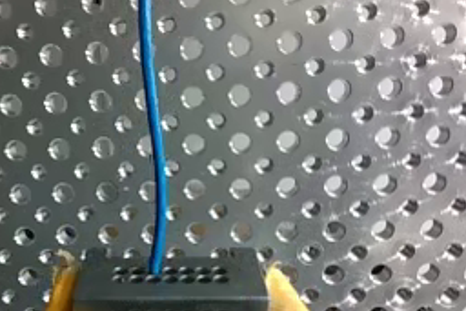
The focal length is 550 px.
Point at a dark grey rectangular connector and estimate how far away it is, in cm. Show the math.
Pixel: (193, 304)
Edge pixels: (75, 297), (266, 297)
Apparent size = 266 − 75 = 191 px
Physical size ≈ 4.1 cm
Depth = focal length × physical size / apparent size = 550 × 4.1 / 191 = 11.8 cm
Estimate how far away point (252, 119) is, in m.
0.233
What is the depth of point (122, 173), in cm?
24.5
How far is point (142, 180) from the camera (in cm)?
24.4
